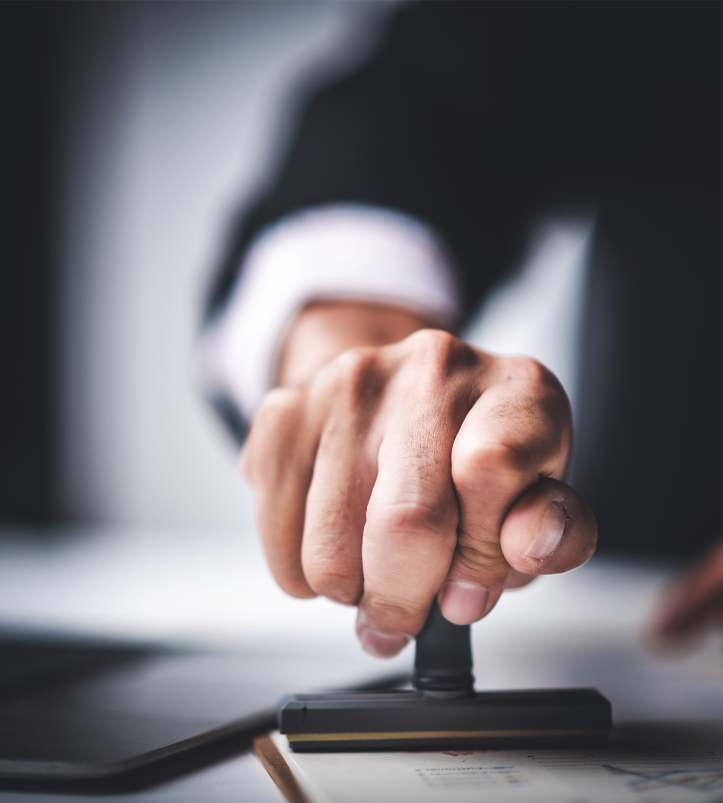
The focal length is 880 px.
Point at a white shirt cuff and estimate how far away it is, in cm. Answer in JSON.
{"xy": [311, 276], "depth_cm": 26.8}
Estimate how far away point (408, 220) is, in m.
0.29
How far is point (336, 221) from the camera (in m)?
0.28
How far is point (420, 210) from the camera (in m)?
0.29
